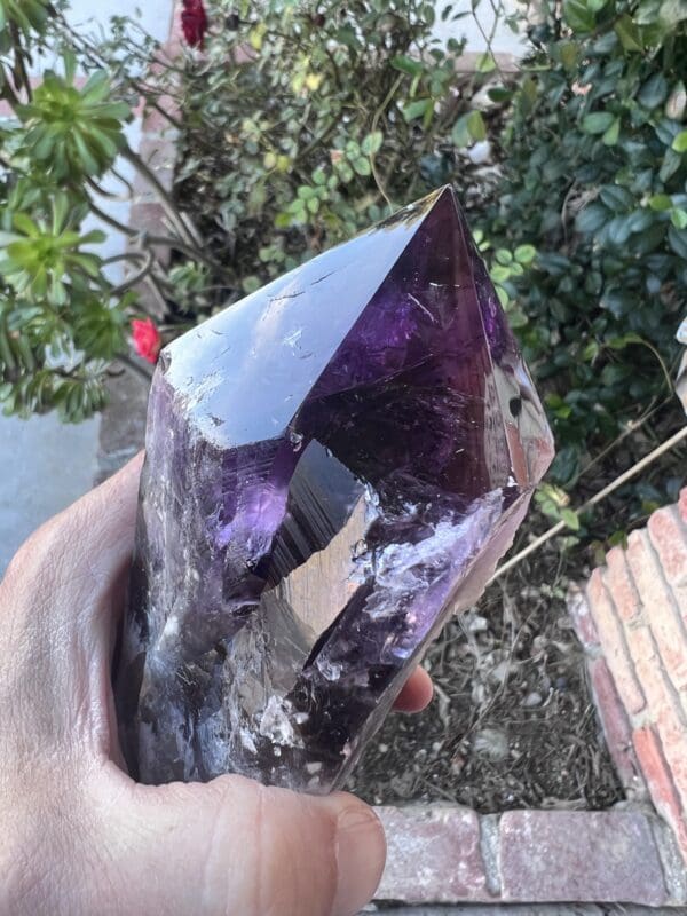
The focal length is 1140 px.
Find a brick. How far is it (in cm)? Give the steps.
Position in the image: (579, 858)
Opposite edges: (499, 851), (660, 865)
Apparent size = √((660 − 499)² + (865 − 851)²) = 162 px
Actual size ≈ 19.0 cm
Distance = focal length × actual size / apparent size = 1140 × 19.0 / 162 = 133.7 cm
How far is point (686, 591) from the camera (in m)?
1.274
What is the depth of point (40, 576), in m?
0.976
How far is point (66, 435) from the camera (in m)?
1.852
